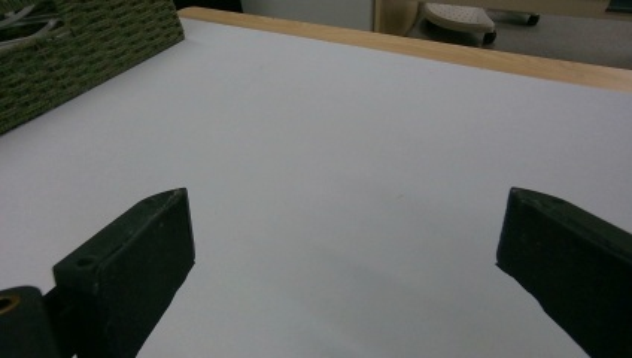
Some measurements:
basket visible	true
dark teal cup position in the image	no dark teal cup in this image
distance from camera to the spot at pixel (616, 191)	23.3 cm
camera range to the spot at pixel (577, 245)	6.9 cm
